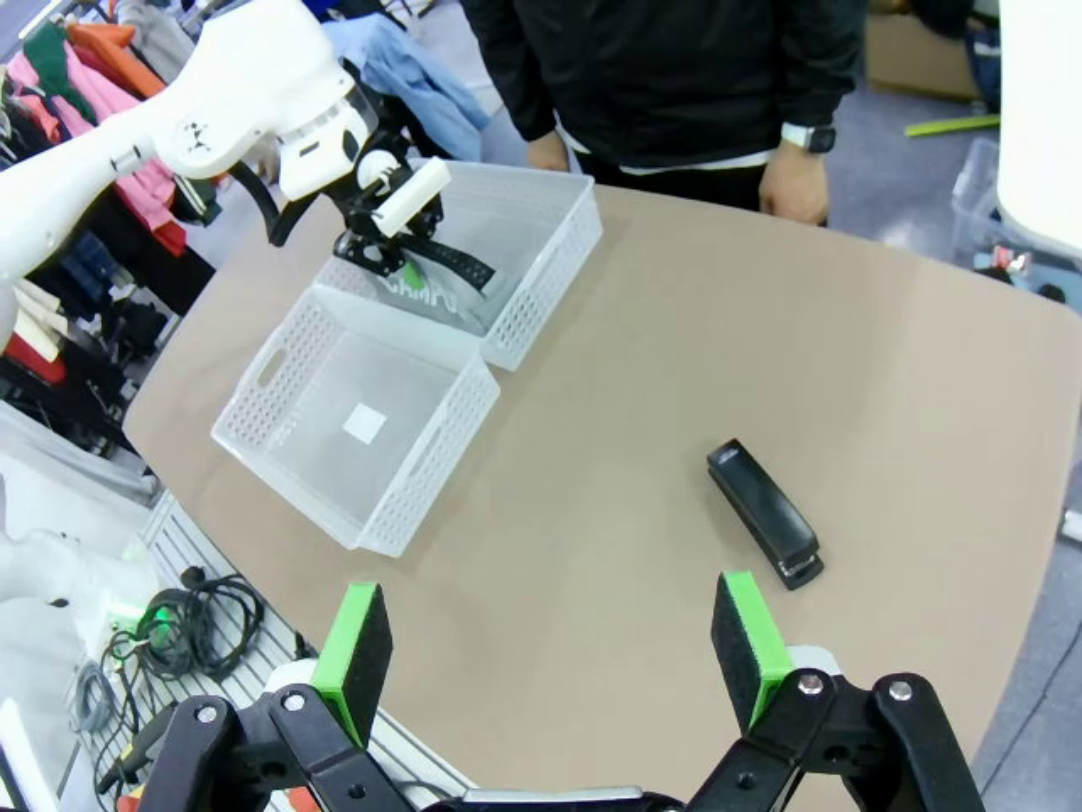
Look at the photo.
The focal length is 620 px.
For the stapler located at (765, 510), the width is 36 mm.
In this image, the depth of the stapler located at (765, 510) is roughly 406 mm.
